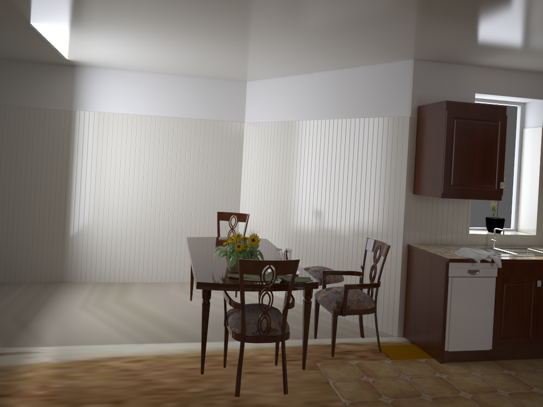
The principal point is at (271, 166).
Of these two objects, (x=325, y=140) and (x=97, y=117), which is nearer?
(x=325, y=140)

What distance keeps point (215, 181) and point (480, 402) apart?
3.58 m

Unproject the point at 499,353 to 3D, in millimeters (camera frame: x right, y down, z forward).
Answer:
(1799, 1480, 3703)

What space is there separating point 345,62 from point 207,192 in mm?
2292

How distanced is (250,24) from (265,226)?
2642 millimetres

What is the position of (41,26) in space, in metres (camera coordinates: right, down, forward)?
(-1.83, -1.11, 3.72)

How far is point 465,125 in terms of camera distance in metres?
3.74

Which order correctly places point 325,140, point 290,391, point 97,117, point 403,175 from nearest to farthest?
1. point 290,391
2. point 403,175
3. point 325,140
4. point 97,117

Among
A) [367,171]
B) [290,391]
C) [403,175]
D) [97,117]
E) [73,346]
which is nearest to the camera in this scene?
[290,391]

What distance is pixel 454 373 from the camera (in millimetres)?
3418

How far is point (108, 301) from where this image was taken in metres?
4.68

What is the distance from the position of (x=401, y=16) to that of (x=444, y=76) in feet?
4.62

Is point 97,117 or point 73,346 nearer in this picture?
point 73,346

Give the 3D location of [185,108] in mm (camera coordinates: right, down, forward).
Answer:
(-1022, -678, 5557)

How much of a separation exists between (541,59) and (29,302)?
16.8 ft

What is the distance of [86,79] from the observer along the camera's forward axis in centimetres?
532

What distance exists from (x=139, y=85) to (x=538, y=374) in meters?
4.74

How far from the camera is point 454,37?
3411mm

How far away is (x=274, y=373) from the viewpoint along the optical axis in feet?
10.8

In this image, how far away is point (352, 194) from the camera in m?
4.53

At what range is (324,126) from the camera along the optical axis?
480cm

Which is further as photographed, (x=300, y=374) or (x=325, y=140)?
(x=325, y=140)

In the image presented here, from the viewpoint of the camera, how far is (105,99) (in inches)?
211
